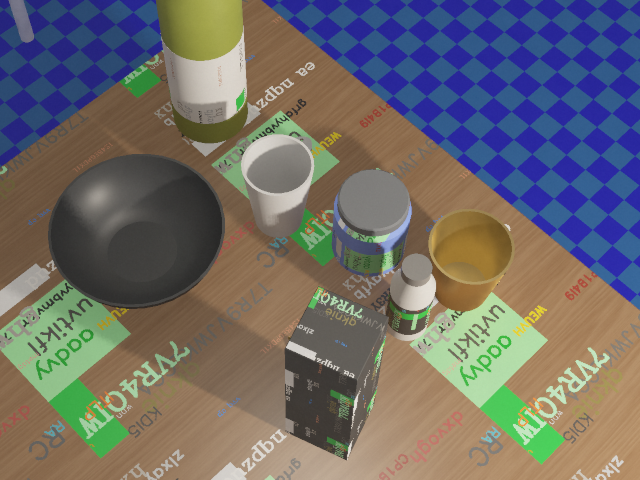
[INFO] measured depth of the jar near <371, 222>: 1.19 m
[INFO] the bowl near <136, 231> distance from lens: 1.30 m
[INFO] dist the bowl near <136, 231> to the cup near <278, 174>: 0.17 m
[INFO] the jar near <371, 222>–the point at <362, 246> distance: 0.03 m
[INFO] measured depth of the cup near <278, 174>: 1.29 m
